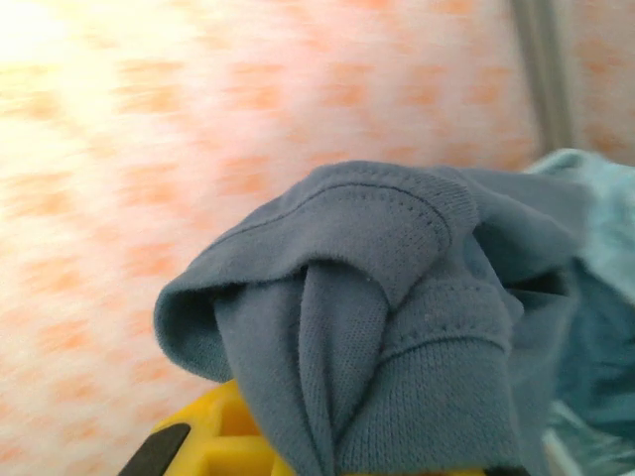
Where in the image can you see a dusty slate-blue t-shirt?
[397,297]

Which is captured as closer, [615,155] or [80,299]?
[80,299]

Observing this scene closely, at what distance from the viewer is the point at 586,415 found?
348mm

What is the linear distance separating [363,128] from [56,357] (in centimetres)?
45.0

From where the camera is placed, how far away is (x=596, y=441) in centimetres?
34.1

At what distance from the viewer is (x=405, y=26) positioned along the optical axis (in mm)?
384

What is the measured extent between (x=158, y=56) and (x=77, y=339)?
1.112ft

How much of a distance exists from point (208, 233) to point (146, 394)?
281 millimetres

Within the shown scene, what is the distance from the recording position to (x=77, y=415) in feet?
1.713

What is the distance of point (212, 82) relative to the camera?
0.349m

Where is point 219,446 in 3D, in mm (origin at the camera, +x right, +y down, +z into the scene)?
(-15, 32, 58)

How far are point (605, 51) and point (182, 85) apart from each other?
0.418 meters

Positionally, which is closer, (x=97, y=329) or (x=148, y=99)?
(x=148, y=99)

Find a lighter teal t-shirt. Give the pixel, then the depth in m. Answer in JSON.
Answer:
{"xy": [605, 228], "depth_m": 0.389}

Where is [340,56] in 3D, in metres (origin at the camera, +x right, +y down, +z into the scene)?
(0.019, -0.175, 0.378)

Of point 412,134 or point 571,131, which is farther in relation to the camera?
point 571,131

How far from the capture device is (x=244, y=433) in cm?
7.1

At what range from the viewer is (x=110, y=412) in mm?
542

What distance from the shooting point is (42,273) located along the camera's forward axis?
1.283ft
